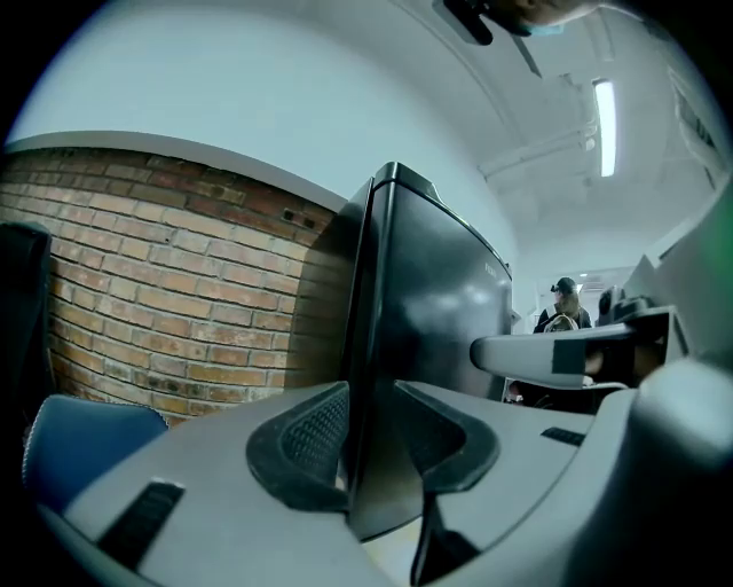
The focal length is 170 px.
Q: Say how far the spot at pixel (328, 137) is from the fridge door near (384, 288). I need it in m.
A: 0.670
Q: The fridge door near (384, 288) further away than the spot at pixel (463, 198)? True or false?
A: False
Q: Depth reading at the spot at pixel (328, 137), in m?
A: 0.476
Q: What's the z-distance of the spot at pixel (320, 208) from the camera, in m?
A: 0.576
